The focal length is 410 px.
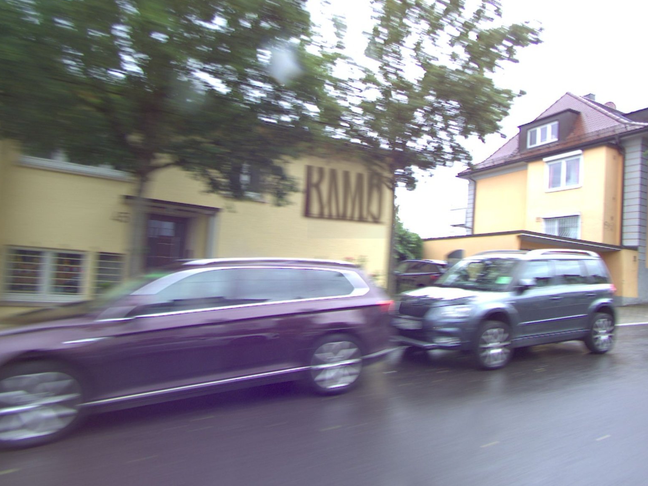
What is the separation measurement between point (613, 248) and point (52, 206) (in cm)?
2108

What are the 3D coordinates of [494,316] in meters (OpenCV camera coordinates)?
(2.48, 1.02, 6.09)

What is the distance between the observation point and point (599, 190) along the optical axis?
19239 millimetres

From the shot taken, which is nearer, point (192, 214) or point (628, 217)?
point (192, 214)

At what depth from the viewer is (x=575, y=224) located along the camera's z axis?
20.0m

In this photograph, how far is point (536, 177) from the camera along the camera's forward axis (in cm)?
2225

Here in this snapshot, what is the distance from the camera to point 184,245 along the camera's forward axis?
10.8m

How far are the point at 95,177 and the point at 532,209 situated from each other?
2070cm

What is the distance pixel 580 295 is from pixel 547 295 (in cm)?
93

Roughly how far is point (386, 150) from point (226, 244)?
4.94m

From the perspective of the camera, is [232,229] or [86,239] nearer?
[86,239]

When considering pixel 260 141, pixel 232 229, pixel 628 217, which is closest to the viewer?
pixel 260 141

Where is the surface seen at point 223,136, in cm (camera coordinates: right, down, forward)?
(-168, -170, 683)

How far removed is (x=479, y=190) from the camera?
27018 mm

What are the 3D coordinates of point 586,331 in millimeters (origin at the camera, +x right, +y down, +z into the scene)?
(4308, 1404, 6879)

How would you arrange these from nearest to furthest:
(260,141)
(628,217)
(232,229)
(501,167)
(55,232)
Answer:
(260,141), (55,232), (232,229), (628,217), (501,167)

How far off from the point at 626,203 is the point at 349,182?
14106 mm

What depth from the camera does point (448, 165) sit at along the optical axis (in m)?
10.8

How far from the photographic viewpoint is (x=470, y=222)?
27326 millimetres

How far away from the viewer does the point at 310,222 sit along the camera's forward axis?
41.3 feet

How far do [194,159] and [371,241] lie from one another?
7.93m

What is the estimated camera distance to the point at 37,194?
9294mm

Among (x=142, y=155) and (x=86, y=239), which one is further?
(x=86, y=239)
